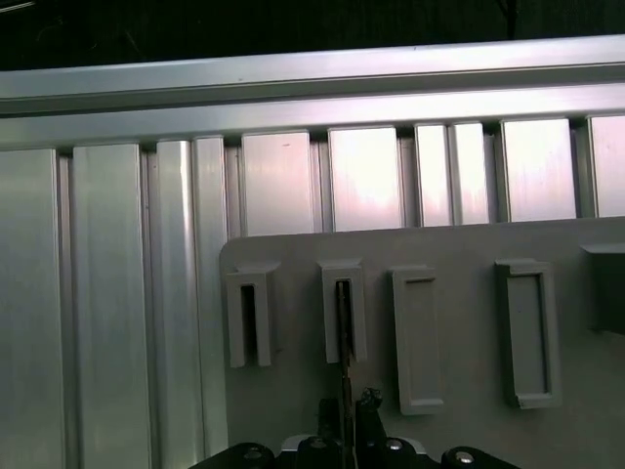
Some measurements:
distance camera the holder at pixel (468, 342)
roughly 16.7 cm
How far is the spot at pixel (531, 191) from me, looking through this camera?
roughly 17.4 cm
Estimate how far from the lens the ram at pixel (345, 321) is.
roughly 14.6 cm
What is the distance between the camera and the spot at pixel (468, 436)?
roughly 16.7 cm
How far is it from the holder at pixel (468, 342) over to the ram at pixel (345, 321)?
roughly 6.0 cm
